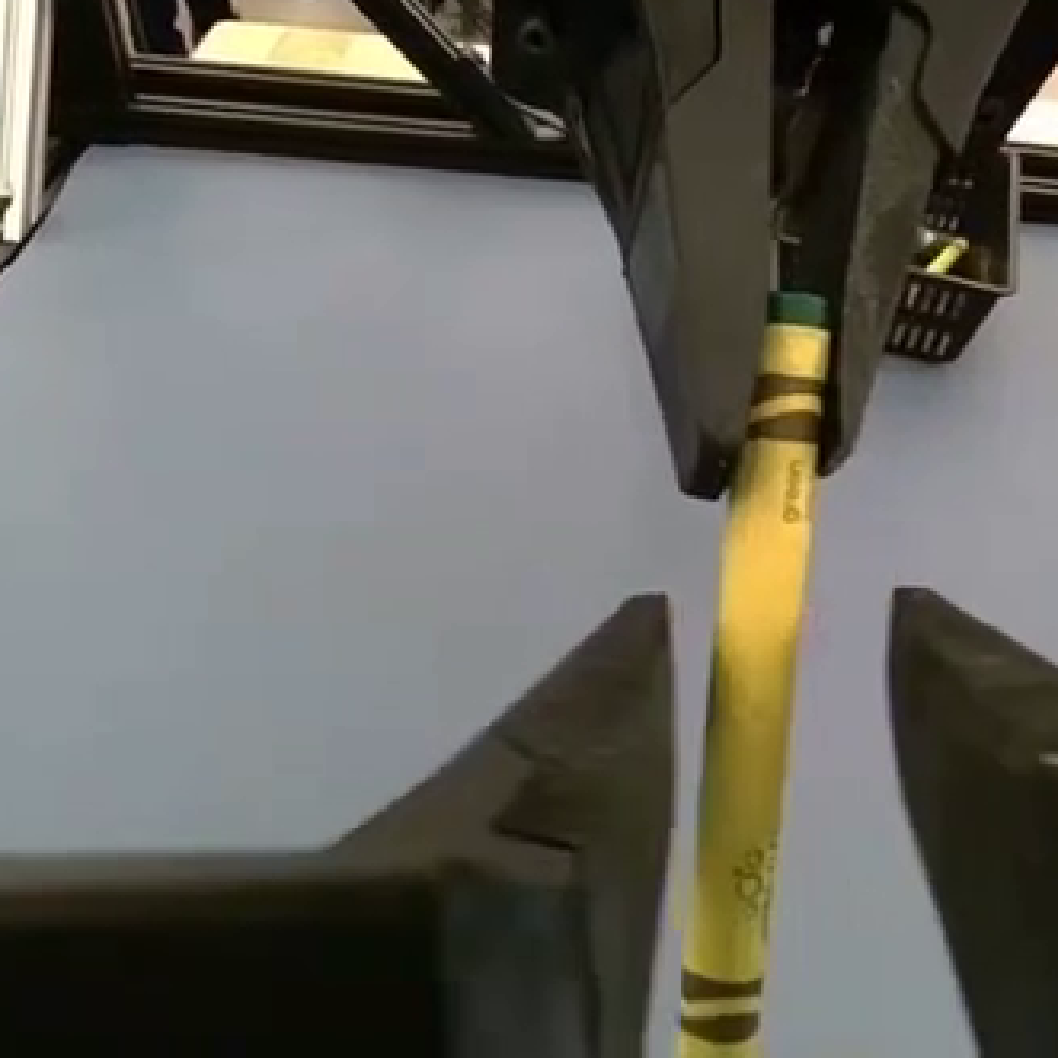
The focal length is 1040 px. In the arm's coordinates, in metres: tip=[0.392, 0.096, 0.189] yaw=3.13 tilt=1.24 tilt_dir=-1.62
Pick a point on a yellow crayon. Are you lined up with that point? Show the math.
Yellow crayon: pixel (743, 676)
Spot straight below the gripper: (779, 652)
Offset right in the image ≈ -0.004 m
Offset up in the image ≈ -0.002 m
Image right, in the arm's axes = (cos(yaw), sin(yaw)) = (cos(3.13), sin(3.13)) = (-1.000, 0.012)
Image up, in the arm's axes = (-sin(yaw), cos(yaw)) = (-0.012, -1.000)
Move = offset right × image right + offset up × image up = -0.004 × (-1.000, 0.012) + (-0.002) × (-0.012, -1.000) = (0.004, 0.002) m
Target = tip + move = (0.392, 0.096) + (0.004, 0.002) = (0.396, 0.098) m
Distance to move = √(0.004² + 0.002²) = 0.004 m
Lined up (within 0.02 m)? 0.004 < 0.02, so yes
